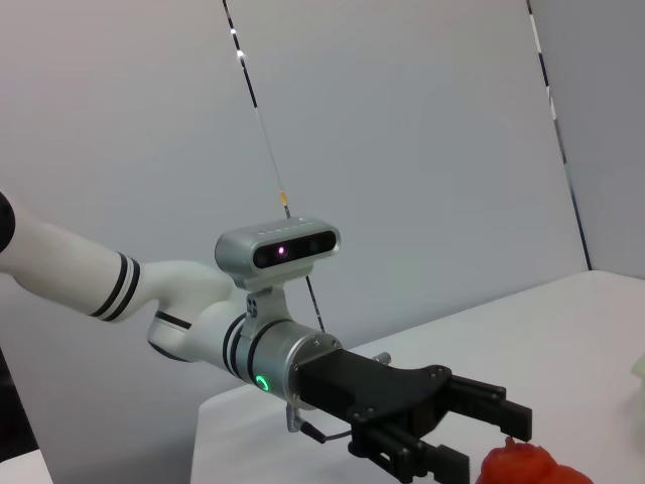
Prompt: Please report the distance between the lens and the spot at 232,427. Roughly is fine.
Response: 69 cm.

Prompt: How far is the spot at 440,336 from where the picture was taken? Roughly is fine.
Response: 79 cm.

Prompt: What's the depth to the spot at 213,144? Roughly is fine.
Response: 81 cm.

